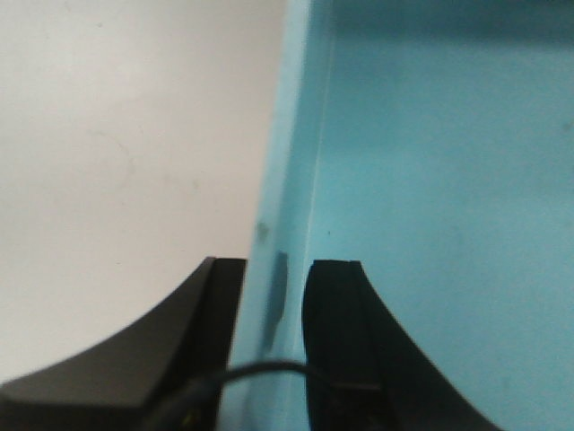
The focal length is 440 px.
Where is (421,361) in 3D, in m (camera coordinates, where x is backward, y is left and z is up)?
(-0.075, -0.024, -0.028)

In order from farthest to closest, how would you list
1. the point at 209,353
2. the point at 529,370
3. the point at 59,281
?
the point at 59,281, the point at 529,370, the point at 209,353

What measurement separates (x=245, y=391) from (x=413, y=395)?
0.101 ft

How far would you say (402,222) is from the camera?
0.626 feet

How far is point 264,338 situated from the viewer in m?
0.094

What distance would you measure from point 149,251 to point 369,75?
17.4 cm

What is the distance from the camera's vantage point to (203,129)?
11.50 inches

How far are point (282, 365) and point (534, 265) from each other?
12.9cm

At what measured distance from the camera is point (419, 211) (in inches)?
7.51

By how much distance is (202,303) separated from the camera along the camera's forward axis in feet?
0.298

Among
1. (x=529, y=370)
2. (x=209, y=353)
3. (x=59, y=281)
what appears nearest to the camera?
(x=209, y=353)

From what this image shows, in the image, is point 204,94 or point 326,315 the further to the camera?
point 204,94

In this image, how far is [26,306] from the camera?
0.287 m

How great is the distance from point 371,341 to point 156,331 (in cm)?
3.8

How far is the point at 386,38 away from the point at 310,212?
0.083 meters

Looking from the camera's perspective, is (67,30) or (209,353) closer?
(209,353)

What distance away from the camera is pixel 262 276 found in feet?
0.323

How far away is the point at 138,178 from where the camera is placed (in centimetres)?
28.7

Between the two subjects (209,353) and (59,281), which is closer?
(209,353)

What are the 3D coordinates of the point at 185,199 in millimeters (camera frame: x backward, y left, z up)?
(-283, 58, -3)

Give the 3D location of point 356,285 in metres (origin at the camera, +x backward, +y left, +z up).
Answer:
(-0.100, -0.018, -0.020)

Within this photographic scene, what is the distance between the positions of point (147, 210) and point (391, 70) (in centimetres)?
17.4

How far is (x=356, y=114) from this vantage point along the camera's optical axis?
0.196 metres
